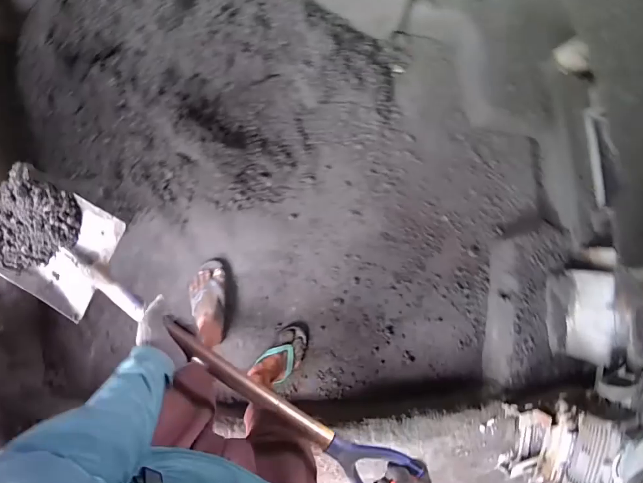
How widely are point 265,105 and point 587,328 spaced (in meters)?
1.235

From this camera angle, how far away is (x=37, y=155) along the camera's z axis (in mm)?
931

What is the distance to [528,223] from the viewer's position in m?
1.239

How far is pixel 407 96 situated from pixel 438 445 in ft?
3.590

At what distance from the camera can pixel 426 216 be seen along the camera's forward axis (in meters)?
1.275

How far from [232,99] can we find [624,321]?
50.80 inches

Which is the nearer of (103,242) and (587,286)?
(103,242)

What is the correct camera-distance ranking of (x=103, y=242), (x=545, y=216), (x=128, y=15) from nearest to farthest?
(x=103, y=242) → (x=128, y=15) → (x=545, y=216)

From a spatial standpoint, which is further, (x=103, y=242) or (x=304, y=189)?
(x=304, y=189)

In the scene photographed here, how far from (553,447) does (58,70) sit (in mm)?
1787

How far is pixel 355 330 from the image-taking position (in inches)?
48.91

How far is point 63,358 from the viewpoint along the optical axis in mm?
1062

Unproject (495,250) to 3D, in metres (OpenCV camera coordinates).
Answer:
(0.585, 0.017, 1.250)

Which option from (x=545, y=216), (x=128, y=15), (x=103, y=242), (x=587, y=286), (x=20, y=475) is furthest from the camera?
(x=545, y=216)

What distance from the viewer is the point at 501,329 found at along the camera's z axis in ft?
3.920

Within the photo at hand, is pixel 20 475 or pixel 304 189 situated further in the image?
pixel 304 189

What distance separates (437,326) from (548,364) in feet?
1.460

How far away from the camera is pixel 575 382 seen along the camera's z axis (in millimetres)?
1188

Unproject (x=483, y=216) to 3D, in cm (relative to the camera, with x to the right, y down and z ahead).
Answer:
(55.6, -9.3, 128.8)

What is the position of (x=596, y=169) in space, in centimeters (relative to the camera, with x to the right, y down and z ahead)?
(92.1, -25.7, 108.4)

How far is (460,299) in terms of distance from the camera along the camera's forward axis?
126.9 centimetres

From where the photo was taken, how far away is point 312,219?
48.23 inches

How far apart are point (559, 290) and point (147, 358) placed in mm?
1217
